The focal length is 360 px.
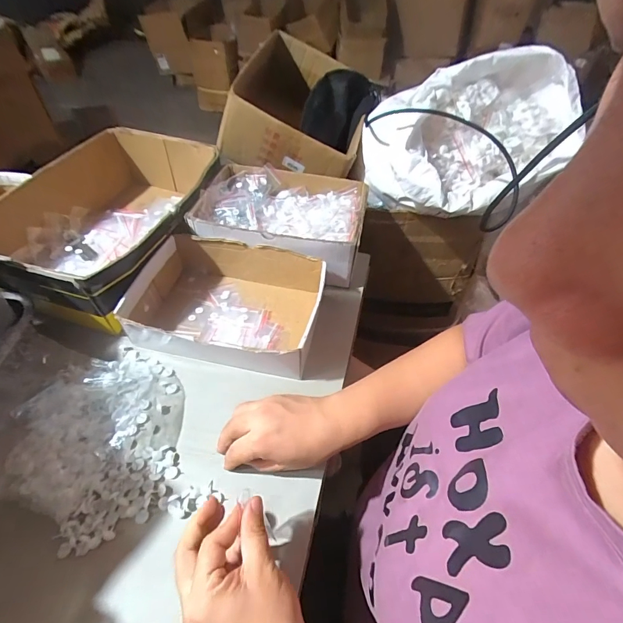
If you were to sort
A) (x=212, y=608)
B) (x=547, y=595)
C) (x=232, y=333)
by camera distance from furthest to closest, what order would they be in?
(x=232, y=333) → (x=212, y=608) → (x=547, y=595)

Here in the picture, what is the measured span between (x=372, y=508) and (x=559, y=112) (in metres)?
0.653

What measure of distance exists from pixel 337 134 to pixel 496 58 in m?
0.314

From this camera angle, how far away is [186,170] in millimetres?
661

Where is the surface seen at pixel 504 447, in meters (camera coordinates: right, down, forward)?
(0.128, 0.091, 0.239)

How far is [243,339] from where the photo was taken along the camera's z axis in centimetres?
48.9

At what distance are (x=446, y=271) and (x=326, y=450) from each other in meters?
0.512

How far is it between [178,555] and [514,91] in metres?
0.783

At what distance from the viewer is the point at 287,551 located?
0.346 m

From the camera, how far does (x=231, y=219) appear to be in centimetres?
56.3

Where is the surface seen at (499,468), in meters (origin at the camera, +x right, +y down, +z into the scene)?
(0.122, 0.102, 0.235)

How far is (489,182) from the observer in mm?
567

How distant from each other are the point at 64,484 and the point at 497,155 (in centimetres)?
70.4

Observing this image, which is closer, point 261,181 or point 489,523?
point 489,523

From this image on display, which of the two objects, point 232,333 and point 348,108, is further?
point 348,108

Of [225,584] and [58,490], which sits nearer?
[225,584]

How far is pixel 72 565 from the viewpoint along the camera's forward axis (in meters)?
0.330

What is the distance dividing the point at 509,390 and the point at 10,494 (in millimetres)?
460

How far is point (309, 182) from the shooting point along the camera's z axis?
0.608 metres

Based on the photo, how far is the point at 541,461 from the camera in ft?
0.693

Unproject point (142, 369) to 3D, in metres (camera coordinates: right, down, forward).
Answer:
(-0.213, 0.073, 0.452)

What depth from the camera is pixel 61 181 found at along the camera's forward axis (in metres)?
0.609

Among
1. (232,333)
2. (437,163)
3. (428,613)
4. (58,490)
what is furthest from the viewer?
(437,163)
